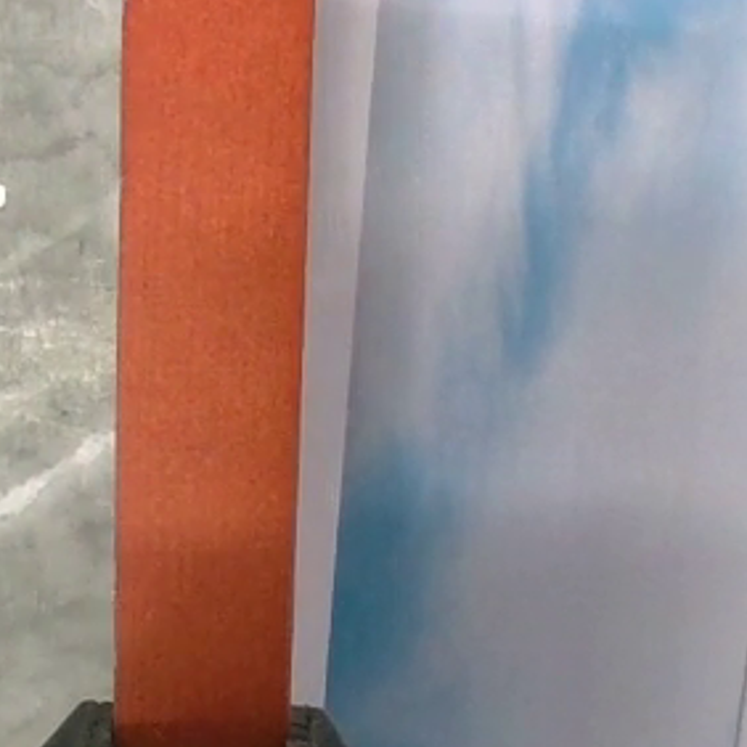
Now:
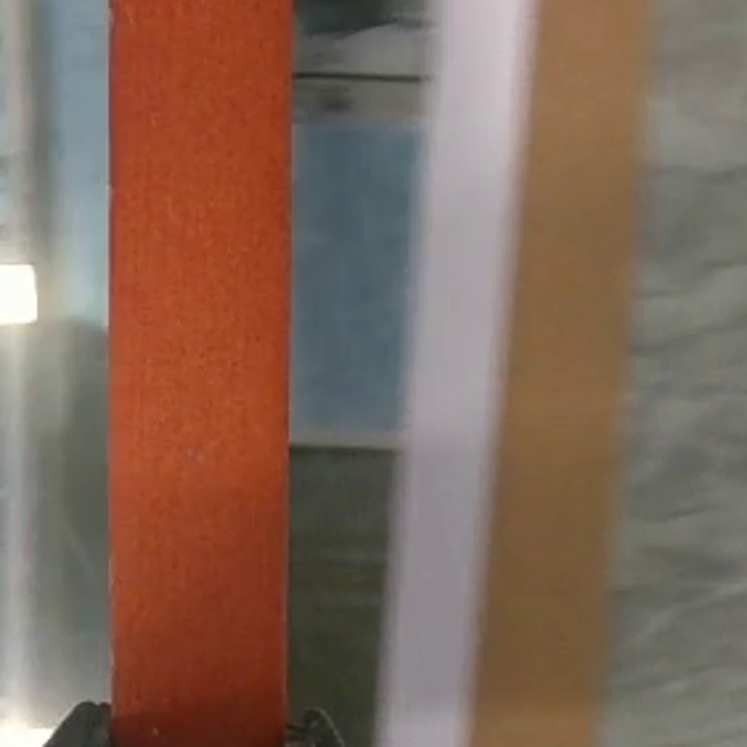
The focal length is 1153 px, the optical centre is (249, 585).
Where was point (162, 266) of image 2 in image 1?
moved
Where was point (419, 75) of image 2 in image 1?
out of view
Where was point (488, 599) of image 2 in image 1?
out of view
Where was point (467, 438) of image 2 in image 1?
out of view
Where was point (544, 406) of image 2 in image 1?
out of view
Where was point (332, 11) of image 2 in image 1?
out of view
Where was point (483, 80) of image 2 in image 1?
out of view
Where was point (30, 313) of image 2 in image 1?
out of view
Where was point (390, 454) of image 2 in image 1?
out of view
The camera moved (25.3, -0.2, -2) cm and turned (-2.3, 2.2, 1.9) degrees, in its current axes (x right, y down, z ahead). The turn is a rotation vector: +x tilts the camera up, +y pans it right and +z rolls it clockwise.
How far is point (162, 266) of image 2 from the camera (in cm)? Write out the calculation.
In image 1: it moved, so can't triangulate
Depth: about 12.5 cm
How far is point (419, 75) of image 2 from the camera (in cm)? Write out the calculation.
In image 1: out of view, so can't triangulate
Depth: about 17.4 cm
